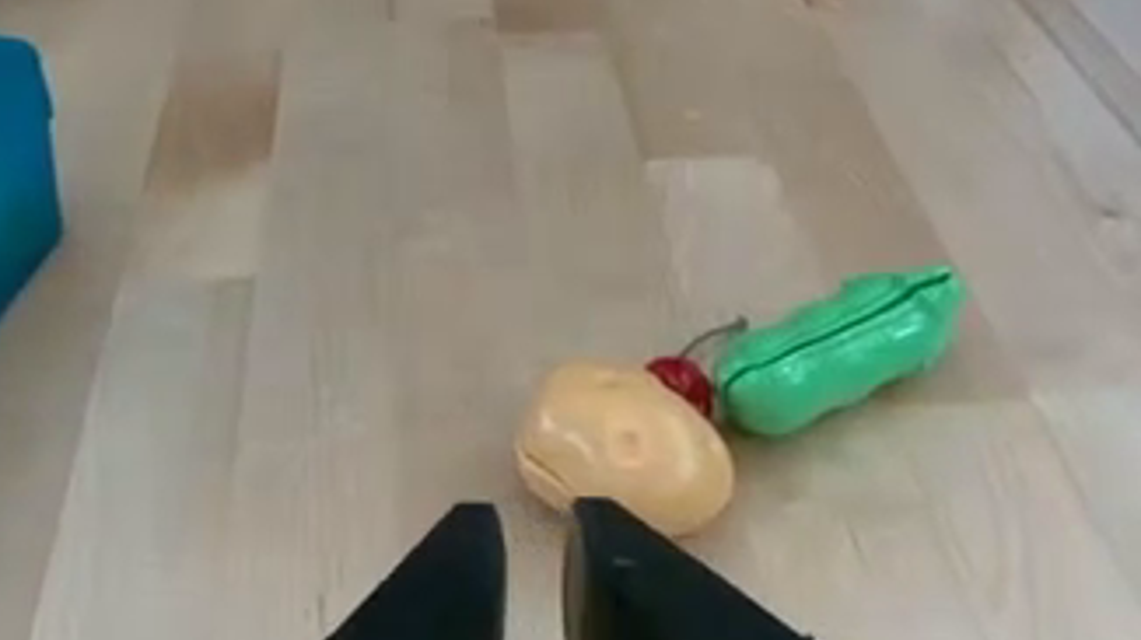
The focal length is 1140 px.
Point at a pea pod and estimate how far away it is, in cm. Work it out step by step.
Pixel: (866, 337)
Endpoints: (821, 302), (866, 396)
Size in the image = √((866 − 821)² + (396 − 302)²) = 104 px
True size ≈ 2.9 cm
Depth = focal length × true size ÷ size in the image = 1140 × 2.9 ÷ 104 = 31.8 cm
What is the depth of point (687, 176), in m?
0.417
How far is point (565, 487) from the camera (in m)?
0.290
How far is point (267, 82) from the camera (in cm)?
47.5
